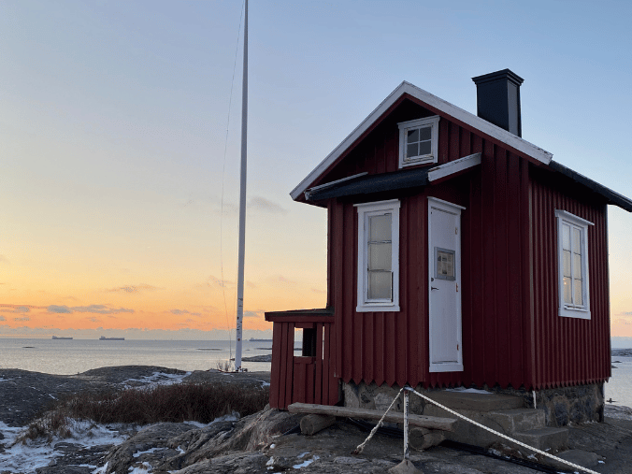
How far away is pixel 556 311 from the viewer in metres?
10.5

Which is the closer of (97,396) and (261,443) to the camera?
(261,443)

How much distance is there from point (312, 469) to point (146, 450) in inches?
207

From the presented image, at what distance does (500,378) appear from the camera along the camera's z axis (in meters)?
9.63

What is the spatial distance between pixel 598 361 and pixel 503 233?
14.6 ft

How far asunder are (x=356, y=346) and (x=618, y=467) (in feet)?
13.5

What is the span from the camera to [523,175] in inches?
388

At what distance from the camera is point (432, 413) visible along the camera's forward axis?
9.15m

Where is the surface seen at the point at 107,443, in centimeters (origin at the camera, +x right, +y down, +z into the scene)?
(-462, 457, 1353)

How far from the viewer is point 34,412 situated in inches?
640

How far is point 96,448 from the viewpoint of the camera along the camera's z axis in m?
13.1

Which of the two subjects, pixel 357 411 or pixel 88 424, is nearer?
pixel 357 411

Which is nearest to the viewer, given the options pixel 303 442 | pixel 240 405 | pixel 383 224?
pixel 303 442

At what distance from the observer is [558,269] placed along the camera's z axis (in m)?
10.7

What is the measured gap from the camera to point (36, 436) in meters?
13.4

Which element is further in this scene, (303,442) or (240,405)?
(240,405)

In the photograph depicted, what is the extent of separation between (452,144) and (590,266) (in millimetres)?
4142

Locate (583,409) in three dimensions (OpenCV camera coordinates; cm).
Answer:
(499, 321, 1144)

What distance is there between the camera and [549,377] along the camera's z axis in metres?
10.0

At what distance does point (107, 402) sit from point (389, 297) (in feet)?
30.0

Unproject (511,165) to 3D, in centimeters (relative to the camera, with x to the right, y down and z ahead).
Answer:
(319, -117, 999)

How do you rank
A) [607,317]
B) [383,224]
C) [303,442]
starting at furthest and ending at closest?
[607,317] > [383,224] > [303,442]

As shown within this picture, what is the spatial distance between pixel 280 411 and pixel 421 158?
5200 mm
